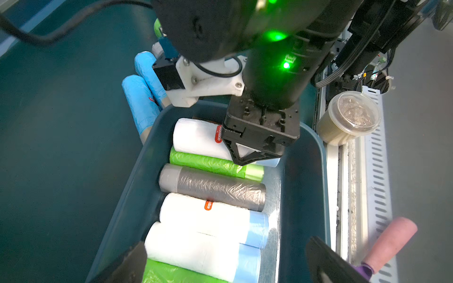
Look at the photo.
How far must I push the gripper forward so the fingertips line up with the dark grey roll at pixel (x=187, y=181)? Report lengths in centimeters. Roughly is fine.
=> 12
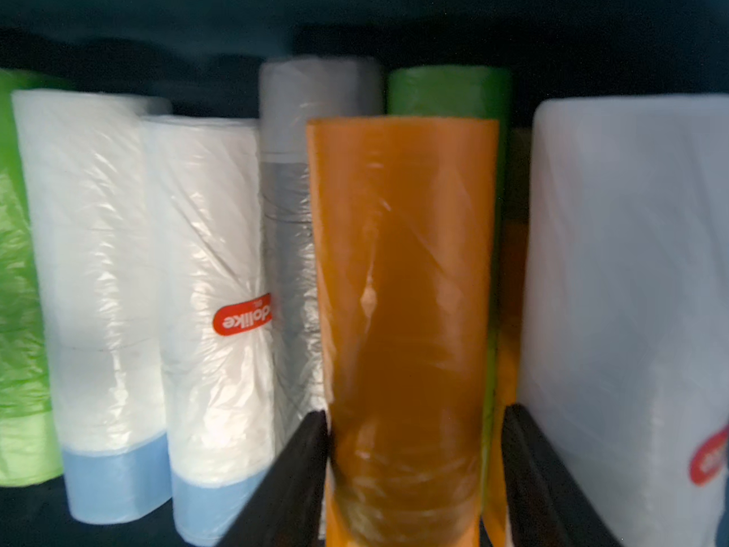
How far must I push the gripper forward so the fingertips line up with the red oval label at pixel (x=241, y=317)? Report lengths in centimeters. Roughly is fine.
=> 4
